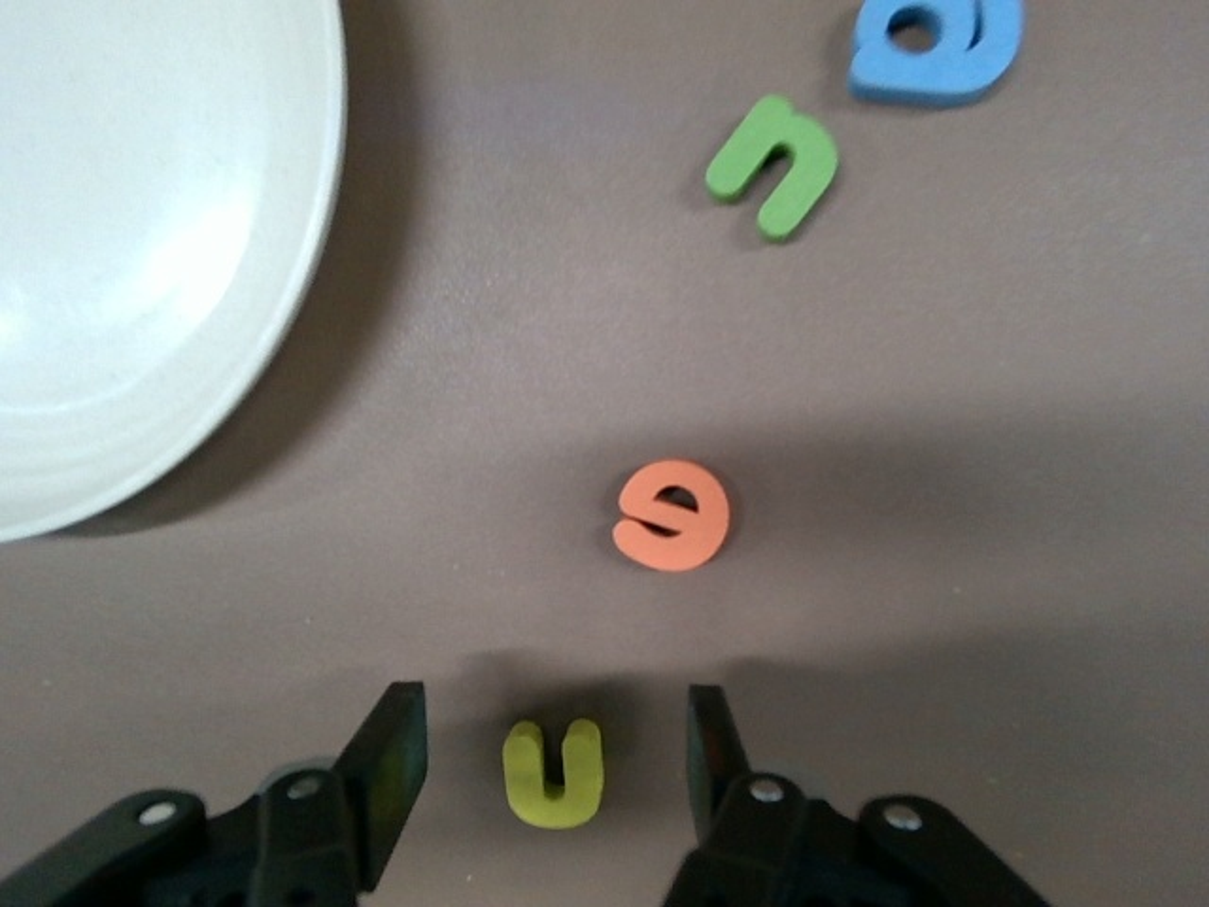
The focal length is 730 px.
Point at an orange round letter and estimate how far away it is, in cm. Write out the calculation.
Pixel: (673, 520)
Edge pixels: (664, 572), (682, 460)
Span in pixels = sqrt((682 - 664)^2 + (572 - 460)^2) = 113 px
Actual span: about 2.6 cm
Depth = focal length * actual span / span in pixels = 730 * 2.6 / 113 = 16.8 cm
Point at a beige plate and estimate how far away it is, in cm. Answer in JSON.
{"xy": [133, 246], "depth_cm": 17.8}
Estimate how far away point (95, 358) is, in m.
0.18
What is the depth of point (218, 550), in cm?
18.7
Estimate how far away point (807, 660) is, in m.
0.17
